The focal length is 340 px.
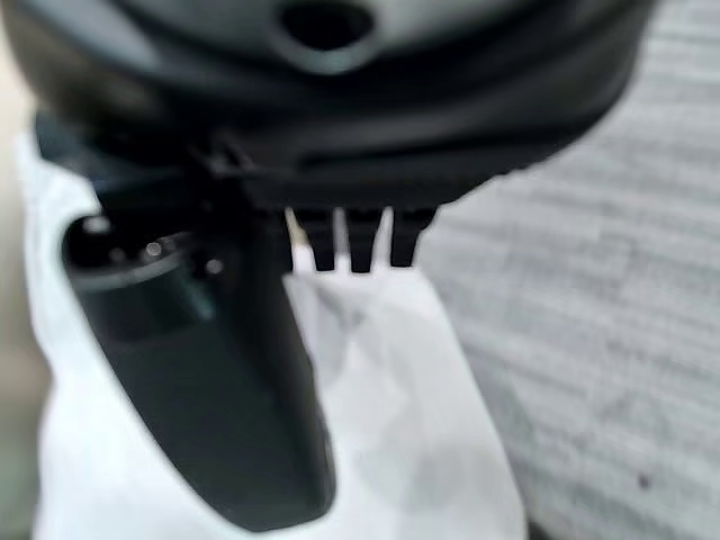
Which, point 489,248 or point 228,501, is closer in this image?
point 228,501

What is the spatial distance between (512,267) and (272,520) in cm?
43.0

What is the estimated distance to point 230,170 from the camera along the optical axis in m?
0.06

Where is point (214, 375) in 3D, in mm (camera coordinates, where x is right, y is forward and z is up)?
(-31, 71, -19)

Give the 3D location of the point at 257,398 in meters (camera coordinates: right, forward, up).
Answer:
(-0.023, 0.077, -0.027)

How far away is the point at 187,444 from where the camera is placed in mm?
79

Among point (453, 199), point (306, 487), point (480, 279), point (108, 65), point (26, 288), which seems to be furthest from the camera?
point (480, 279)

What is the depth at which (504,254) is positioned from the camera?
0.46 metres

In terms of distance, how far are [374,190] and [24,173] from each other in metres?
0.25

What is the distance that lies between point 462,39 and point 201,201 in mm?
51

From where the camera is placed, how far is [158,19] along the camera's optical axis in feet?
0.13

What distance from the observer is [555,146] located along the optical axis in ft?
0.20

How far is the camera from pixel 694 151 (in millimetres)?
466

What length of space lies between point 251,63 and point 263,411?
0.07 m

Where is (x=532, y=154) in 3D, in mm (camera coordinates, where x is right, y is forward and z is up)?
(32, 62, 23)

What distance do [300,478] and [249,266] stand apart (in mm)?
62

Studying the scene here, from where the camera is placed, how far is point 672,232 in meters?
0.43

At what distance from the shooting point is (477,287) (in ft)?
1.48

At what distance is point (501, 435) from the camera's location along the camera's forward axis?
370mm

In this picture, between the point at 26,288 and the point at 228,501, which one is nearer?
the point at 228,501

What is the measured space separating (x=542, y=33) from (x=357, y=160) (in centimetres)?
3.1

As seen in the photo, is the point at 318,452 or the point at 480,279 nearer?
the point at 318,452

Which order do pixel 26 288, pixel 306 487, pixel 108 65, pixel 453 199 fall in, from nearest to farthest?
pixel 108 65 < pixel 453 199 < pixel 306 487 < pixel 26 288
